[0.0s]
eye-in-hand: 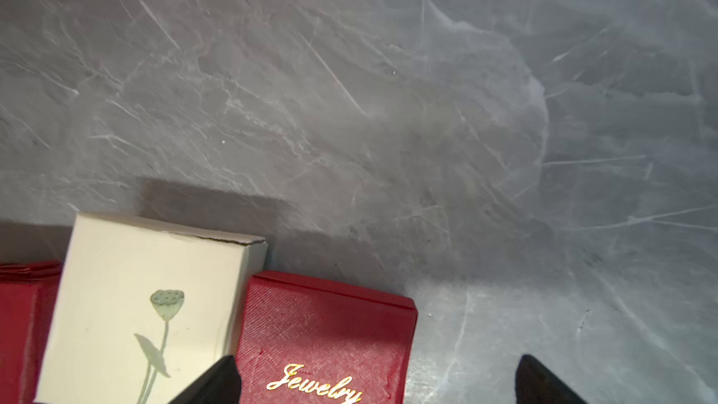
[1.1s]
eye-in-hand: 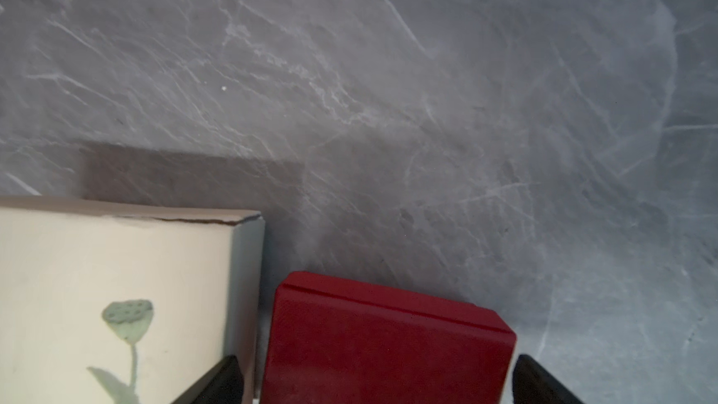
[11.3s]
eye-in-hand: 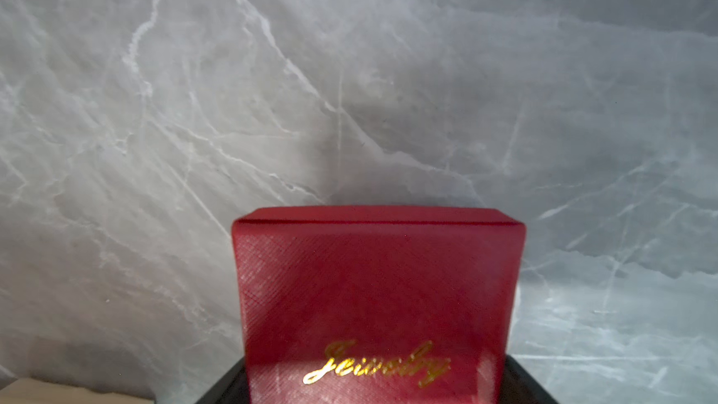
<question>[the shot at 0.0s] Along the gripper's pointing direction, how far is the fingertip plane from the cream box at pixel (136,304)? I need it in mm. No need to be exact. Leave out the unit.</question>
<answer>39</answer>
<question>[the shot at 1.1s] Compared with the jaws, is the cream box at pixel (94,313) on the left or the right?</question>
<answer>left</answer>
